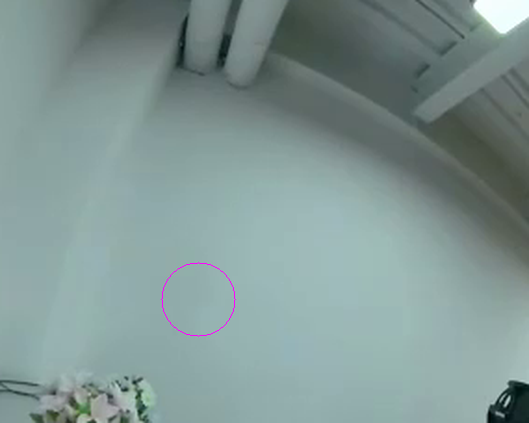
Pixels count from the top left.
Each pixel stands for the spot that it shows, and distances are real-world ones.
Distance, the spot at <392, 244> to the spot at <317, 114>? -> 81 cm
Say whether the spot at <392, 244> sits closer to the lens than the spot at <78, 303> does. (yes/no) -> no
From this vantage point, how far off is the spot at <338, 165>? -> 151 cm
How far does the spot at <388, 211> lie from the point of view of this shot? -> 152 cm
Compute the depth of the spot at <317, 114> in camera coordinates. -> 158 cm
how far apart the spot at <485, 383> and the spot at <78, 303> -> 245 cm
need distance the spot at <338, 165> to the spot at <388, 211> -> 37 cm
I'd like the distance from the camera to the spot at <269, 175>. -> 137 cm
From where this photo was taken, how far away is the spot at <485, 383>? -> 139 cm
